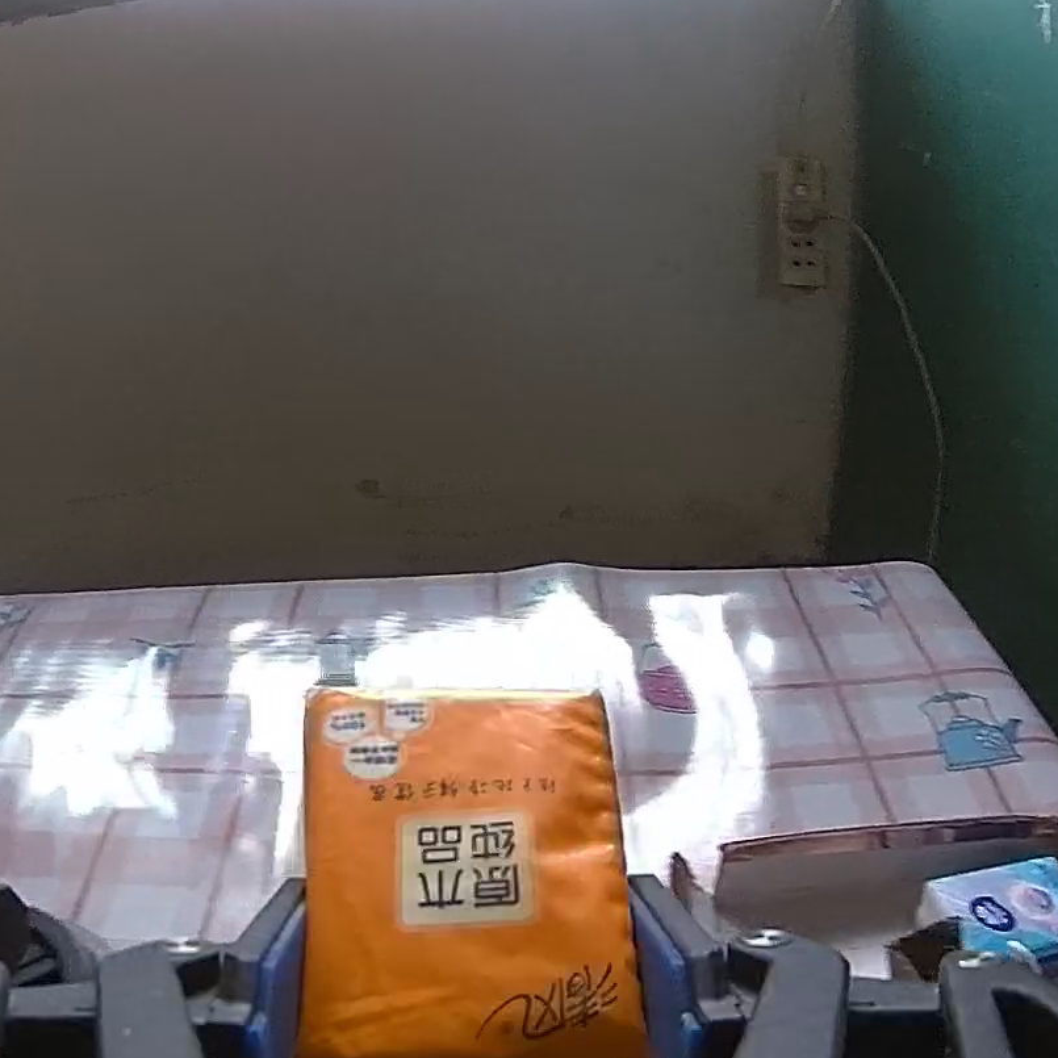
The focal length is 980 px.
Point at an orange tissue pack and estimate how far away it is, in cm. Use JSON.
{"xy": [471, 944], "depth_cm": 11.4}
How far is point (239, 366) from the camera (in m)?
1.098
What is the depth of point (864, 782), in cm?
45.8
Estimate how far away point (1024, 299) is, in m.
0.712
